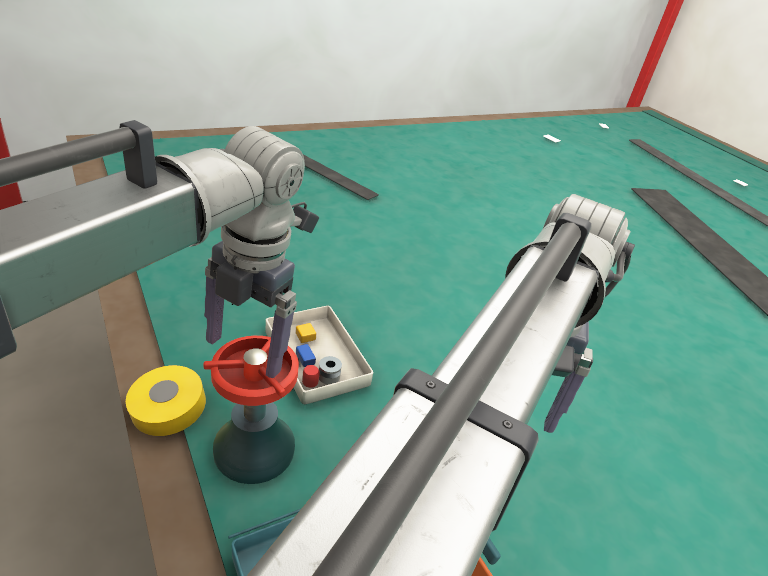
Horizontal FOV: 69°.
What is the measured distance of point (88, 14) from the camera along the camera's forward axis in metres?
1.72

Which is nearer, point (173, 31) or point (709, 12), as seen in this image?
point (173, 31)

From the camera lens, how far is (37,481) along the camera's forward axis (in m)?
1.47

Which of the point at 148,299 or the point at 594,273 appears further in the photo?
the point at 148,299

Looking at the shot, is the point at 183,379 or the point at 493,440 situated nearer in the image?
the point at 493,440

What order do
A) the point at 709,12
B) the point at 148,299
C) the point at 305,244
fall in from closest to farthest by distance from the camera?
the point at 148,299, the point at 305,244, the point at 709,12

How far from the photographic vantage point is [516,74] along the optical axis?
8.649 ft

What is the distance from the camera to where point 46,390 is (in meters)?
1.70

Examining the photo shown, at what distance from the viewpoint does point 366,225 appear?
1.31 meters

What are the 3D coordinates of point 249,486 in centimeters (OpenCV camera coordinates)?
(-17.6, 26.0, 73.6)

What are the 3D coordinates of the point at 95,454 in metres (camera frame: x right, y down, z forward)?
(-0.795, 0.459, 1.551)

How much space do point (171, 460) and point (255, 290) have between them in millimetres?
326

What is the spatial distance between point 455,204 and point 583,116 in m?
1.07

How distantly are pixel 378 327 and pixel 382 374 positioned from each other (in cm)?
11.8

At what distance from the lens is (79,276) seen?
0.38 m

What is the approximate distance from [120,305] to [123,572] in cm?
73.1

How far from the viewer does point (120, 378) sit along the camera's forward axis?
85.9 cm

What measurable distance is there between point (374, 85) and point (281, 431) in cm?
187.6

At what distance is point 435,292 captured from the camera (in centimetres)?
113.9

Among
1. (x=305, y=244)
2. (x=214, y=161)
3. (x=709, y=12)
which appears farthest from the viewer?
(x=709, y=12)

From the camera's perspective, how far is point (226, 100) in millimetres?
2076

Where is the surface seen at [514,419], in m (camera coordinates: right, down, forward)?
(0.064, 0.064, 0.275)

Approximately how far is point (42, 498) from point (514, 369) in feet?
5.05
